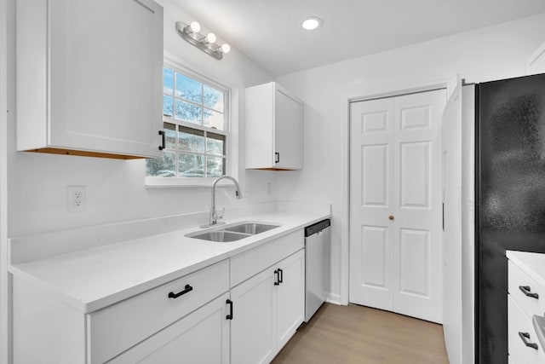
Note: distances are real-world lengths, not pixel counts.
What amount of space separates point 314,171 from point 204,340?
207cm

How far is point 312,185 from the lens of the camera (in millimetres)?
2947

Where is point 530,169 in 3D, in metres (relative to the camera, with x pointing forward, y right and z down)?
(1.25, 1.22, -0.06)

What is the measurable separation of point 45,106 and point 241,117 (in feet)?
5.67

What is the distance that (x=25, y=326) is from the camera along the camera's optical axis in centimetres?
107

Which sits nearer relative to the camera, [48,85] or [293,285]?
[48,85]

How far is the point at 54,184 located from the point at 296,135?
211 cm

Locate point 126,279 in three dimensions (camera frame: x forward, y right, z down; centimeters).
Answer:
(96, -53, 35)

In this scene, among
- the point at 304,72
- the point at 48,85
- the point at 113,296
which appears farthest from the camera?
the point at 304,72

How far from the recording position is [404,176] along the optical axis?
2525mm

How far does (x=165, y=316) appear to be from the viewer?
1026 millimetres

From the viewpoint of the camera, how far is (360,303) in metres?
2.72

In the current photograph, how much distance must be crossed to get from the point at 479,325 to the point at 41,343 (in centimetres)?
196

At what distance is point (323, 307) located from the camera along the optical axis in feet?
8.83

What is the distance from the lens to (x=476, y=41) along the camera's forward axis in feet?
7.23

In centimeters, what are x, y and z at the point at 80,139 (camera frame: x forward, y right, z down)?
(110, -79, -18)

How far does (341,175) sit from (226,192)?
1.20 metres

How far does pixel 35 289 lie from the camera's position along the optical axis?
40.1 inches

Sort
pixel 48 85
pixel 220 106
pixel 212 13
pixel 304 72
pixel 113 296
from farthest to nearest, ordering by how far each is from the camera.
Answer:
pixel 304 72 > pixel 220 106 > pixel 212 13 > pixel 48 85 > pixel 113 296

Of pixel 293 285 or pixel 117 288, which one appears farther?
pixel 293 285

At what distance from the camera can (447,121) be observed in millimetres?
1763

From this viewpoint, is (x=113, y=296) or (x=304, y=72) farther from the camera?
(x=304, y=72)

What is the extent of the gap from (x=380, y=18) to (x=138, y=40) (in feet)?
5.81
